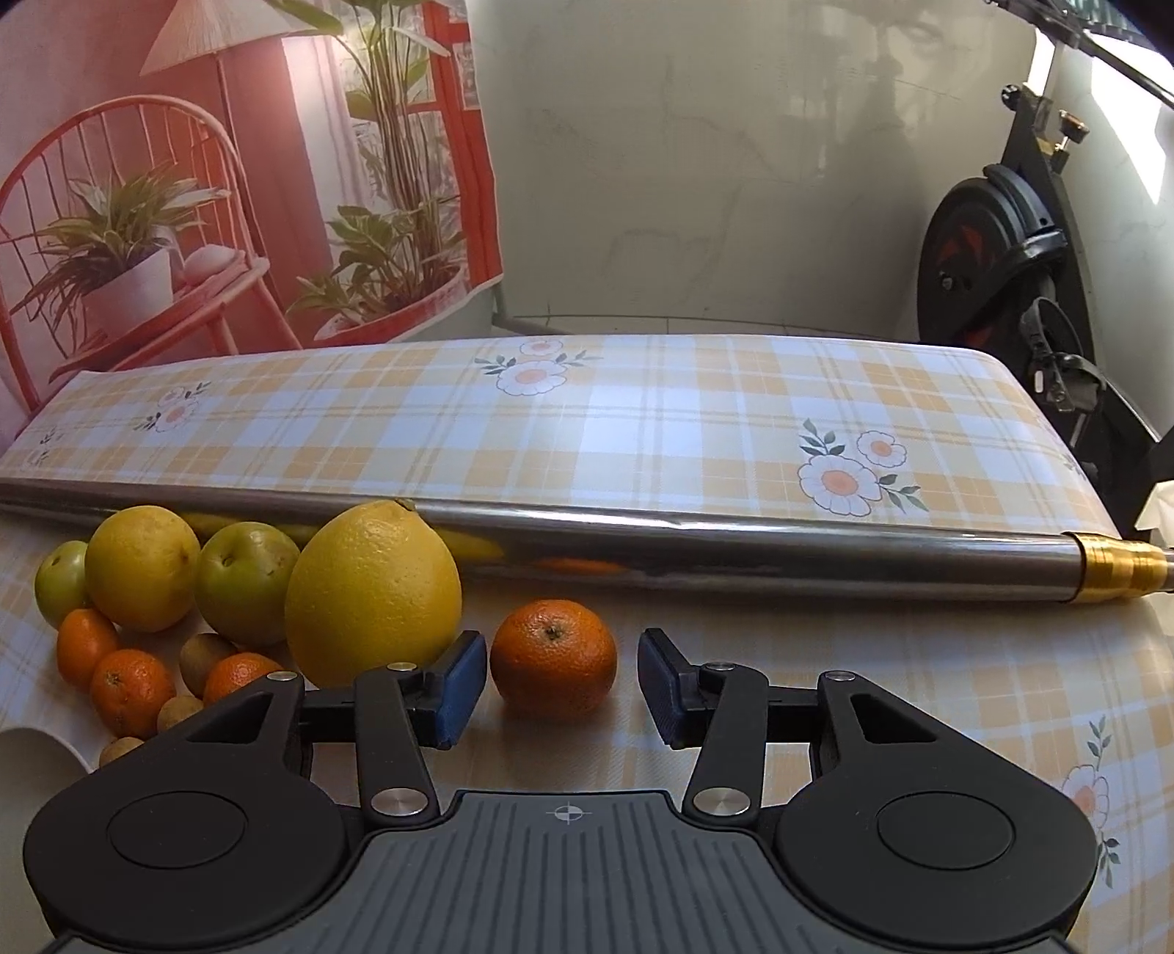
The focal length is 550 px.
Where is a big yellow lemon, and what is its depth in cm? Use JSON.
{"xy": [376, 591], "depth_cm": 14.5}
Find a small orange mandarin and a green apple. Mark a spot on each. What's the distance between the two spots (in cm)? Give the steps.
Small orange mandarin: at (555, 656), depth: about 15.0 cm
Green apple: at (241, 583), depth: about 16.6 cm
Difference in the image plane: about 11.0 cm
Depth difference = 16.6 - 15.0 = 1.6 cm
Total distance = sqrt(difference in the image plane^2 + depth difference^2) = sqrt(11.0^2 + 1.6^2) = 11.1 cm
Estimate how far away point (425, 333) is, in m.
1.012
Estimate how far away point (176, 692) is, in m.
0.178
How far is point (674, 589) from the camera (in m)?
0.193
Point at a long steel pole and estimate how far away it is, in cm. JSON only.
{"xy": [661, 540], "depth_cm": 17.9}
